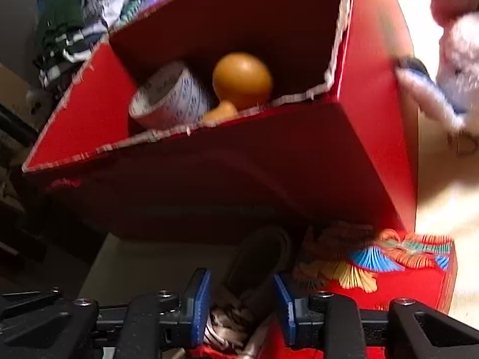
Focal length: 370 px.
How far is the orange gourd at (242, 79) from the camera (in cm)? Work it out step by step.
Real size ≈ 5.6 cm
Opposite edges: (213, 87), (270, 73)
Apparent size = √((270 − 213)² + (87 − 73)²) = 59 px
Depth = focal length × real size / apparent size = 370 × 5.6 / 59 = 35.1 cm
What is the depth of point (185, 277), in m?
0.303
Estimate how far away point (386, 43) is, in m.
0.190
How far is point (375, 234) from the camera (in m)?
0.182
